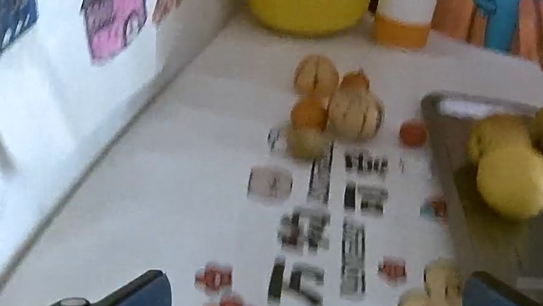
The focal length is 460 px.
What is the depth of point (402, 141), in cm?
39.9
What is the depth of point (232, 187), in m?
0.321
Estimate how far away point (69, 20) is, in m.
0.241
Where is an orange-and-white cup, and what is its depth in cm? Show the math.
Location: (407, 2)
Edge pixels: (378, 4), (433, 15)
Apparent size = √((433 - 378)² + (15 - 4)²) = 56 px
Real size ≈ 7.5 cm
Depth = focal length × real size / apparent size = 460 × 7.5 / 56 = 61.6 cm
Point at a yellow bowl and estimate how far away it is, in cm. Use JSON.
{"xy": [287, 2], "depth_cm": 54.1}
